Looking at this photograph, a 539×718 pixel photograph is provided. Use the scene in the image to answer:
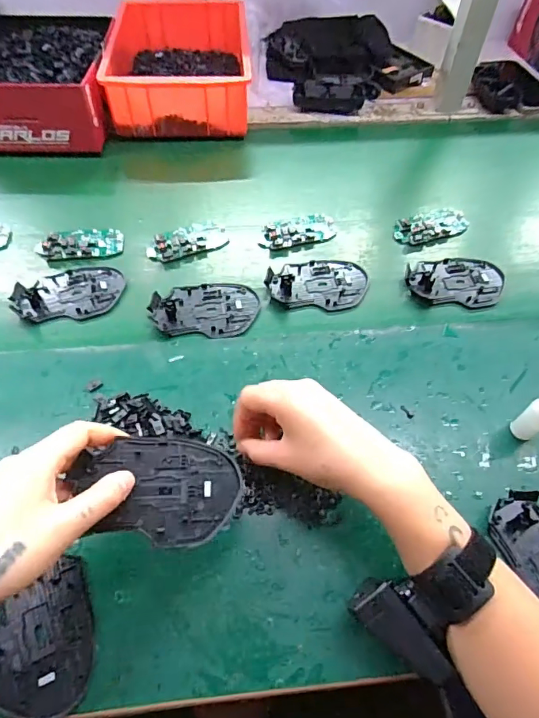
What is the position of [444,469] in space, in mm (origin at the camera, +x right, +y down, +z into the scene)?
(155, 98, 406)

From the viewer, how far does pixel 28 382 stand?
1.438 ft

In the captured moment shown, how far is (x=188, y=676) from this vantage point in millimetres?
320

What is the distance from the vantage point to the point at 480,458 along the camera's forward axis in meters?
0.411

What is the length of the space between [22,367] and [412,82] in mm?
749

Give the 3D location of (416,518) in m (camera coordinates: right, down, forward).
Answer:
(0.097, 0.105, 0.303)

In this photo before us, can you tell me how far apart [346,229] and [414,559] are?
397 mm

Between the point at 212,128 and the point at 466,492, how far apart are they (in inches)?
22.89

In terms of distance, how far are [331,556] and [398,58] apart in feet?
2.617

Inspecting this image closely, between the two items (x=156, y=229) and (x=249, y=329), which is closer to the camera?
(x=249, y=329)

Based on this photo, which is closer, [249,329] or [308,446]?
[308,446]

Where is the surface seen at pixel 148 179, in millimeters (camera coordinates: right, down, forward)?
(-166, -246, 628)

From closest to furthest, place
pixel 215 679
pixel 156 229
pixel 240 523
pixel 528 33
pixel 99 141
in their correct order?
pixel 215 679 < pixel 240 523 < pixel 156 229 < pixel 99 141 < pixel 528 33

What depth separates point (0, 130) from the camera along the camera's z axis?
616 mm

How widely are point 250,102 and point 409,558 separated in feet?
2.331

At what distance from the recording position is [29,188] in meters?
0.611

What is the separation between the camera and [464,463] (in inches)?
16.05

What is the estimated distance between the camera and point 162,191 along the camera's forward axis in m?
0.611

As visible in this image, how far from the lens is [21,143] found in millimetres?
633

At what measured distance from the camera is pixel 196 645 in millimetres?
329

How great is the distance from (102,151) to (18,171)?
0.118 meters

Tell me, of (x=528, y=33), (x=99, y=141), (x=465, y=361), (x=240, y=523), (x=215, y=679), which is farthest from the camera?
(x=528, y=33)

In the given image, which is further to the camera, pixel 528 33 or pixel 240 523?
pixel 528 33
